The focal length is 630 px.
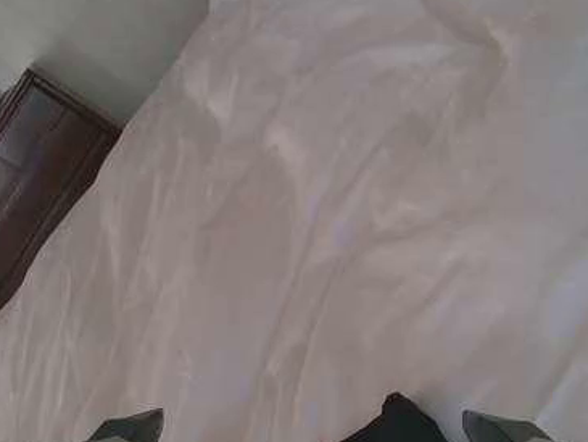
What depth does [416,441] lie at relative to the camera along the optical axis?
12.41 inches

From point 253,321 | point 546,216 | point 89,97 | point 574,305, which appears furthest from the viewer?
point 89,97

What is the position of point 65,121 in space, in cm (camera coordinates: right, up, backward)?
(-99.9, 42.9, -278.0)

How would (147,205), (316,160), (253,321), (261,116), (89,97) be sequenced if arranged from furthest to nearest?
(89,97), (147,205), (261,116), (316,160), (253,321)

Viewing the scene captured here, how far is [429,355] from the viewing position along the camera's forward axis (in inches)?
13.85

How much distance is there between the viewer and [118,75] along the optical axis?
3.227 metres

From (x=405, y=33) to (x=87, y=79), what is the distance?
2.868 metres

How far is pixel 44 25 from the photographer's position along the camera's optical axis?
3063 mm

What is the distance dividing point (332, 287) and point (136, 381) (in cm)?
26.6

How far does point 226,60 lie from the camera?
949mm

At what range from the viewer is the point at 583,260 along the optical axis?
0.303 meters

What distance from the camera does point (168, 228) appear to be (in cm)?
79.4

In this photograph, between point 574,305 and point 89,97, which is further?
point 89,97

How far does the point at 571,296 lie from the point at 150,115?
1.125 m

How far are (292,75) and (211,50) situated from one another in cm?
38.4

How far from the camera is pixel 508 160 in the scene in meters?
0.377

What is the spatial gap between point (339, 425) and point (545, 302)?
0.471ft

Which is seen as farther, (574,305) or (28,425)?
(28,425)

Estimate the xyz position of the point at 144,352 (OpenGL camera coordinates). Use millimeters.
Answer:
(-155, -136, -642)

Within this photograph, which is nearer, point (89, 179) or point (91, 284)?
point (91, 284)

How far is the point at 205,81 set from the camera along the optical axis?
1026 mm

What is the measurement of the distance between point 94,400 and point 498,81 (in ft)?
1.710

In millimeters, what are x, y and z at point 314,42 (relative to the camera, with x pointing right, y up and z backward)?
(23, 201, -736)
